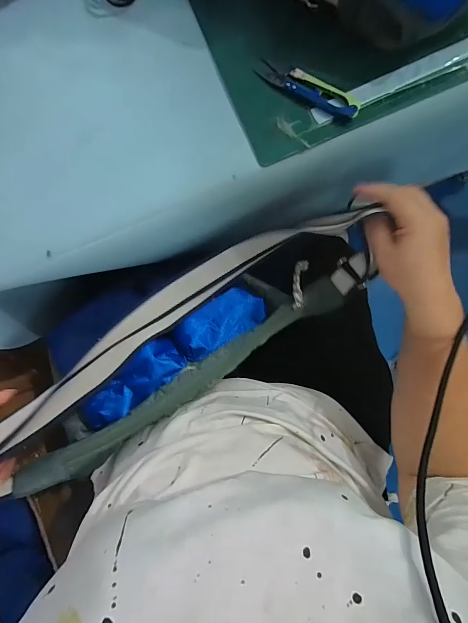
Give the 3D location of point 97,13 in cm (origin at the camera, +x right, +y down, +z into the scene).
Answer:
(-15.3, -33.4, 35.6)

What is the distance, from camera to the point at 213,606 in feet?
0.599

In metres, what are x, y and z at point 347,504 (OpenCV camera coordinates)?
(0.081, 0.138, 0.227)

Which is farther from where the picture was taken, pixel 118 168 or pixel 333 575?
pixel 118 168

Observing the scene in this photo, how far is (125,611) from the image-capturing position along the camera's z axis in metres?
0.177

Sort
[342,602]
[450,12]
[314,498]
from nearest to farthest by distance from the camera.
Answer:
[342,602] → [314,498] → [450,12]

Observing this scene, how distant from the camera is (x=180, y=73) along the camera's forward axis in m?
0.348

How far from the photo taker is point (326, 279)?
15.78 inches

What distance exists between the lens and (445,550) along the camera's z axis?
0.783ft

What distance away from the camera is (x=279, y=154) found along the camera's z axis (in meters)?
0.335

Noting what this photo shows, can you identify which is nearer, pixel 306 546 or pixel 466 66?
pixel 306 546

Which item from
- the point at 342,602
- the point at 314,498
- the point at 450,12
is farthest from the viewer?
the point at 450,12

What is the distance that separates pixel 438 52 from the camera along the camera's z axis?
1.067 feet

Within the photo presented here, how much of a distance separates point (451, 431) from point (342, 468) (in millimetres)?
125

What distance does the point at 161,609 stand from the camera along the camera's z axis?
0.179m

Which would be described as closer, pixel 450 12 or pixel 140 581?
pixel 140 581

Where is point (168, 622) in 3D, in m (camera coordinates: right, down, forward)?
(-0.036, 0.172, 0.175)

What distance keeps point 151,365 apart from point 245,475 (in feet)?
0.606

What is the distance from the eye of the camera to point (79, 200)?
36.9cm

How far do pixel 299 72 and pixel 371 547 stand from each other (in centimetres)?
42.0

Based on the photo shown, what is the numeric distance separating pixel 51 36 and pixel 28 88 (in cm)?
6.9

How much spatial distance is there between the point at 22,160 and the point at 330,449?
483mm

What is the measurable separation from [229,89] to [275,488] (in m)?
0.386
